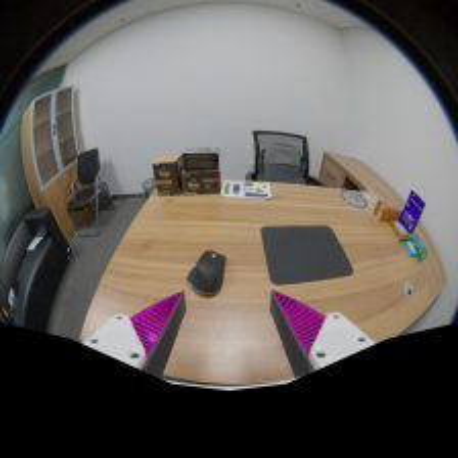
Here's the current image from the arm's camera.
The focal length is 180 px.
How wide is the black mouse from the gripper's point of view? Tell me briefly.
In reality, the black mouse is 61 mm wide.
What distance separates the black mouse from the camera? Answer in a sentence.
From the look of it, the black mouse is 364 mm from the camera.
